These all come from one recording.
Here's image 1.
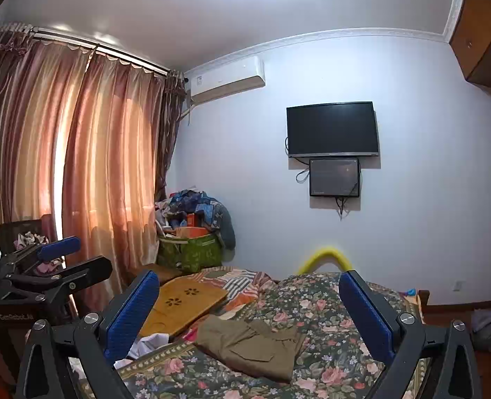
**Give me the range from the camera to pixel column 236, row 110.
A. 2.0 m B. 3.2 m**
A

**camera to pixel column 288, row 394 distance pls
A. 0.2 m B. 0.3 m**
B

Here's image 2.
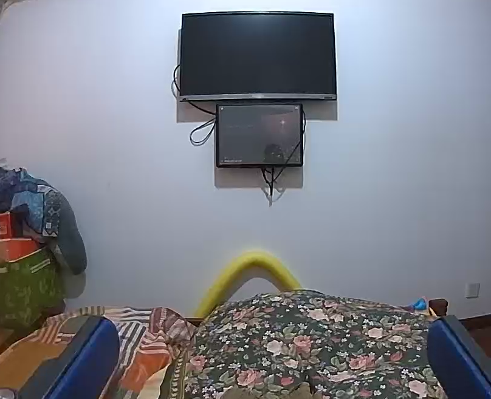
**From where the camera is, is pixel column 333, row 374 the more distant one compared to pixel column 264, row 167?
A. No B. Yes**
A

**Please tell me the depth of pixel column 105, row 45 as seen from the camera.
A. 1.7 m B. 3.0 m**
A

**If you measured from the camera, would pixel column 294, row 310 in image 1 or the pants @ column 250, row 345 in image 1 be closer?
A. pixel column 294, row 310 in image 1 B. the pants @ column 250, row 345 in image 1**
B

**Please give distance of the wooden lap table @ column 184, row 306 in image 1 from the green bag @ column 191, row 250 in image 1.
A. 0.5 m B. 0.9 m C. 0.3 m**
B

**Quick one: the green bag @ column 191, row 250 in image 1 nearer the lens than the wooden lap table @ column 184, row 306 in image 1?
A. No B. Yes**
A

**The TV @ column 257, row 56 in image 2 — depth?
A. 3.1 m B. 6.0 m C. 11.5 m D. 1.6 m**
D

